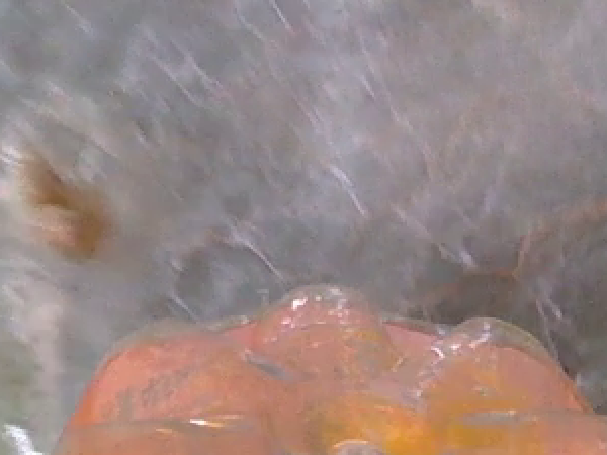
**Question:** What's the distance to the point at (x=553, y=249) from the camera position, in meters? Reply in plain English.
**Answer:** Maybe 0.144 metres.

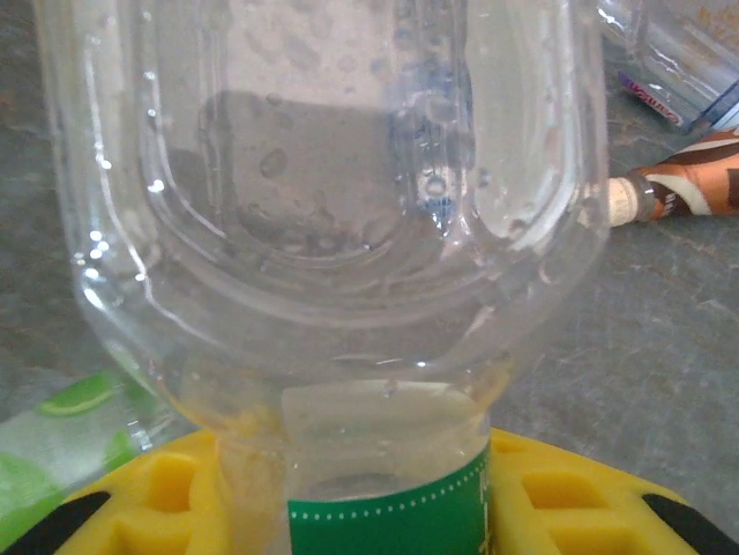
**Question:** What's the distance to the point at (x=654, y=54) from the camera position, in meters? Reply in plain English.
**Answer:** Maybe 0.341 metres.

